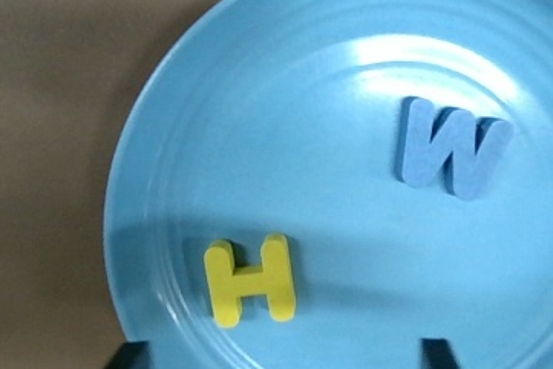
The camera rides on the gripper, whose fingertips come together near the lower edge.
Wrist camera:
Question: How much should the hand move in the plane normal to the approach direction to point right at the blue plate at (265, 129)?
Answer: 0.9 centimetres to the left, 5.9 centimetres up

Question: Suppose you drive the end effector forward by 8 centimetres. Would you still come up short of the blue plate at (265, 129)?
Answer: no

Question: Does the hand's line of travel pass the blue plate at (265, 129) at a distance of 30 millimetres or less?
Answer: no

